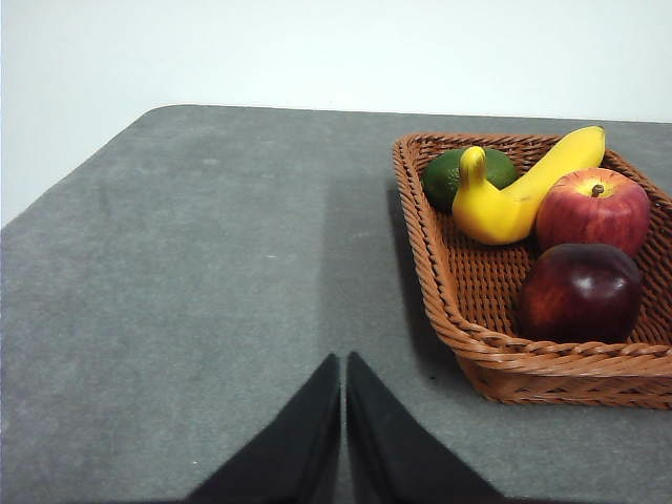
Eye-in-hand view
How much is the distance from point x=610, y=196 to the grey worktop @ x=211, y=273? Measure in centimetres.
approximately 27.9 cm
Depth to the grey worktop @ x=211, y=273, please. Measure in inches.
approximately 13.8 in
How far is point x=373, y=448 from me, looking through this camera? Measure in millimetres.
approximately 80 mm
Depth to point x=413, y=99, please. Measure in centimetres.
approximately 69.8 cm
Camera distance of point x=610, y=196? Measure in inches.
approximately 12.4 in
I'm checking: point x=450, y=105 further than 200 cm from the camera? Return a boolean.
false
